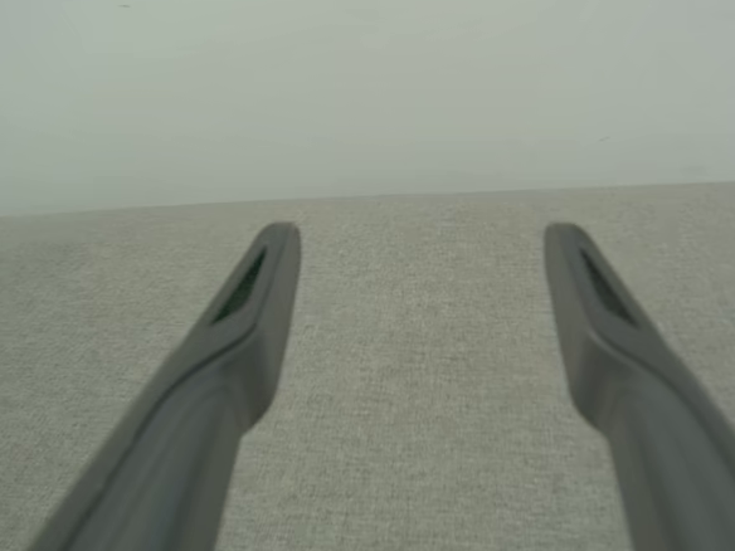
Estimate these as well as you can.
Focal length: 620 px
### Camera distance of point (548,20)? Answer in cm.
55.1 cm

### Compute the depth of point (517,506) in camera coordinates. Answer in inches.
9.4 in

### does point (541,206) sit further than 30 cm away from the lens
yes

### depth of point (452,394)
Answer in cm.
28.7 cm

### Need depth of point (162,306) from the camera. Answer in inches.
15.3 in

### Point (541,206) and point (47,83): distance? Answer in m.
0.574 m

